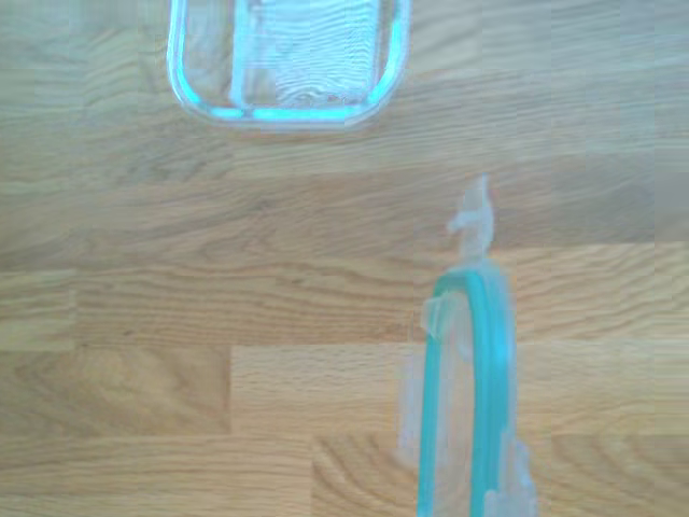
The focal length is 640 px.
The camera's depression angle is 78°.
